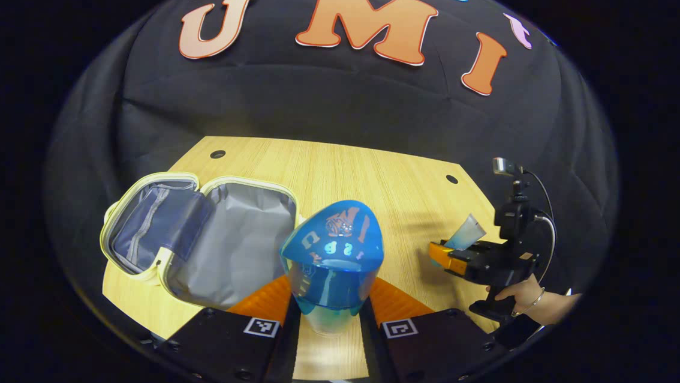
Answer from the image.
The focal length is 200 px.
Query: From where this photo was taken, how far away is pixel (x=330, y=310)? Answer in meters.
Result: 0.085m
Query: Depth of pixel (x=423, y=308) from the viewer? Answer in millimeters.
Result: 84mm
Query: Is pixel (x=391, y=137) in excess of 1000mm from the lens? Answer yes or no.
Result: no
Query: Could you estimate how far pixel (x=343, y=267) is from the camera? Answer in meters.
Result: 0.073m
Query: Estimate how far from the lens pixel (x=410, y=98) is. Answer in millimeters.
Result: 530mm
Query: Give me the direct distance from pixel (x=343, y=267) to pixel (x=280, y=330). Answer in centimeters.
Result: 4.9cm
